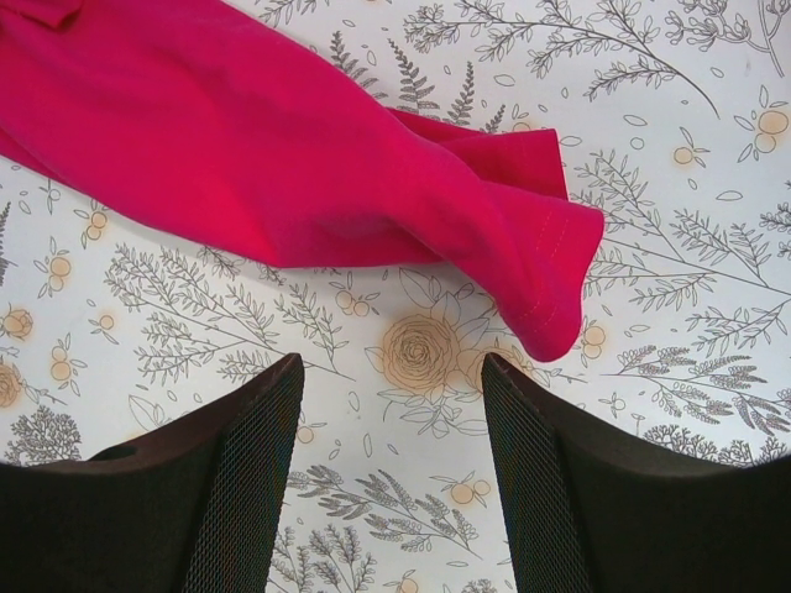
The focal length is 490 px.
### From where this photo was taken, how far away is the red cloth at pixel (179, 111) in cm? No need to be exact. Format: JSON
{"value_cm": 25}

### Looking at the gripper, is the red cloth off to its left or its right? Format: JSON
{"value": "left"}

